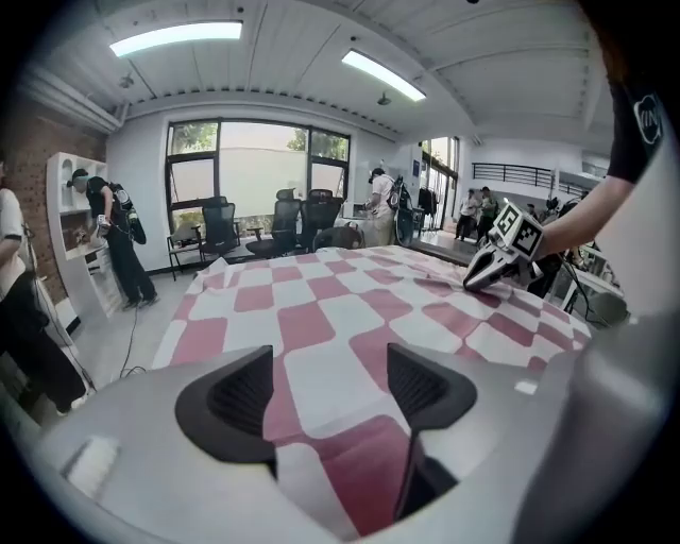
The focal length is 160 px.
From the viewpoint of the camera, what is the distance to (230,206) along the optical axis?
206.2 cm

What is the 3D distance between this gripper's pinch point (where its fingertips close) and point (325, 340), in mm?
81

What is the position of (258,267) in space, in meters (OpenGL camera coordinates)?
(-0.194, 0.002, -0.384)

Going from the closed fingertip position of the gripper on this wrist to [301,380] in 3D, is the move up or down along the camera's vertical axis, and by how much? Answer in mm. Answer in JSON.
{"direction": "down", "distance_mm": 52}

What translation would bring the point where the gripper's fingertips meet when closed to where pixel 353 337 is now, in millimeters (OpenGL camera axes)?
(14, -32, -78)

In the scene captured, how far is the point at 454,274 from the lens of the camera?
0.385 meters

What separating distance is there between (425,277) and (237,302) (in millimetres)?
403

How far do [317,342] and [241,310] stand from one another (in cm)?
13.0

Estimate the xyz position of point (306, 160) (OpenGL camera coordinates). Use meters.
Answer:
(-0.572, 2.141, -2.833)

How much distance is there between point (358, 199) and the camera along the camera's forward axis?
3.444m

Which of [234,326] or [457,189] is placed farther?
[457,189]

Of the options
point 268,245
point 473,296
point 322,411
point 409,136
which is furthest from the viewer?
point 409,136

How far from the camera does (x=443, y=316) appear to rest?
226 mm

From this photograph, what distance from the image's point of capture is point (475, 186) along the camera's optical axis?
5.765 meters

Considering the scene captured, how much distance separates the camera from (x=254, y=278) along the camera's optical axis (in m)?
0.319

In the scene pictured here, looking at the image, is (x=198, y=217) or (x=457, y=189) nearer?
(x=198, y=217)

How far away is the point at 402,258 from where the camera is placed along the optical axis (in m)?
0.497

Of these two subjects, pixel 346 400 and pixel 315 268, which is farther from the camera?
pixel 315 268

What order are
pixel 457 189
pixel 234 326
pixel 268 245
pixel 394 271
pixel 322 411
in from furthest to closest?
1. pixel 457 189
2. pixel 268 245
3. pixel 394 271
4. pixel 234 326
5. pixel 322 411

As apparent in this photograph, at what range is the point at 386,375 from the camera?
0.451 ft

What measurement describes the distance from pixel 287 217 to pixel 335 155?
2.189m

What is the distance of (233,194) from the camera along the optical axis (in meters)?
2.416

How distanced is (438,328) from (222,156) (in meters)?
3.441

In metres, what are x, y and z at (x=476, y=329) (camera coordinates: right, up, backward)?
(0.214, -0.094, -0.187)

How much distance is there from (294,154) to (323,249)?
7.501 feet

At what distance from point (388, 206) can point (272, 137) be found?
252.9 centimetres

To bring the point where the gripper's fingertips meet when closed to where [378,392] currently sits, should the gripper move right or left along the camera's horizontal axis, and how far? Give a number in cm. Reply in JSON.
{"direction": "right", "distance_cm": 3.1}
